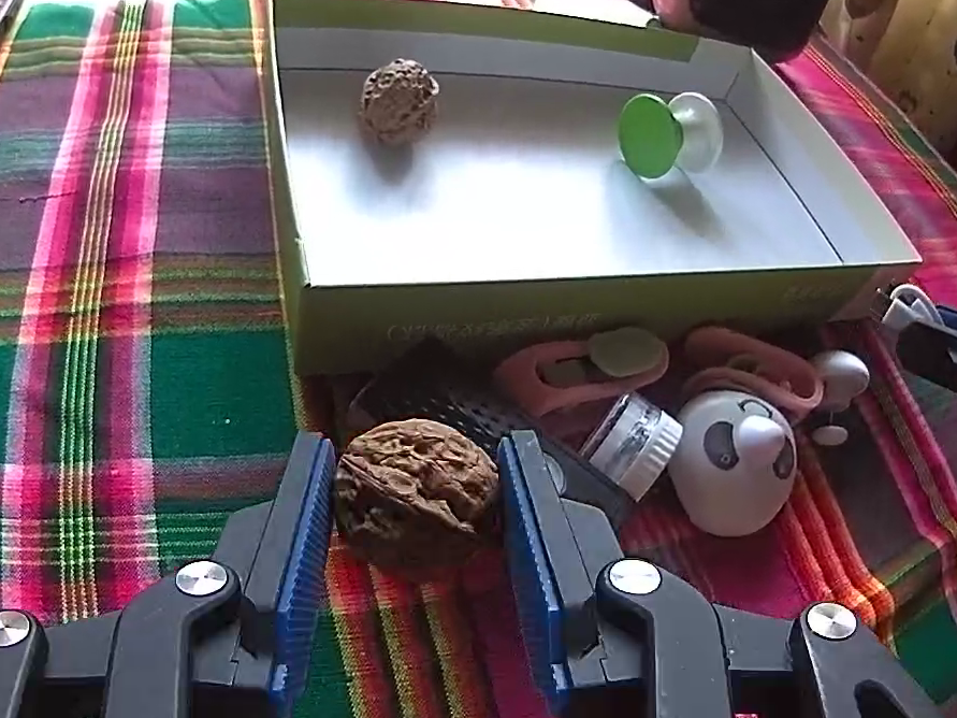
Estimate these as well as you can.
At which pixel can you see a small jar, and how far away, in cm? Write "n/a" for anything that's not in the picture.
(636, 434), 15 centimeters
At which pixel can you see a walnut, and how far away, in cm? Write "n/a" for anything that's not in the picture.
(400, 101), 22 centimeters
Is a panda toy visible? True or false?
True
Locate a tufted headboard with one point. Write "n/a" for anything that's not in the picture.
n/a
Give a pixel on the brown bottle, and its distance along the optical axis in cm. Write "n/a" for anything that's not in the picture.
n/a
